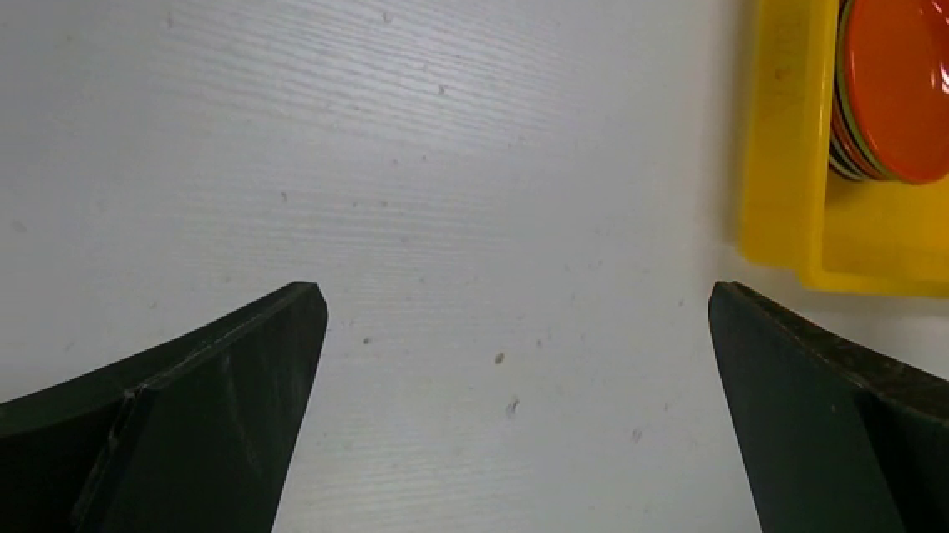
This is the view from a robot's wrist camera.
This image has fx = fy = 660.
Prompt: Looking down the gripper's axis, how far ahead of the tips is the orange plate seen at [911, 64]?
Response: The gripper's remaining advance to be level with the orange plate seen at [911, 64] is 27.4cm.

Prompt: Relative to my gripper, is the orange plate seen at [911, 64] on the left or the right?
Response: The side of the gripper that the orange plate seen at [911, 64] is on is the right.

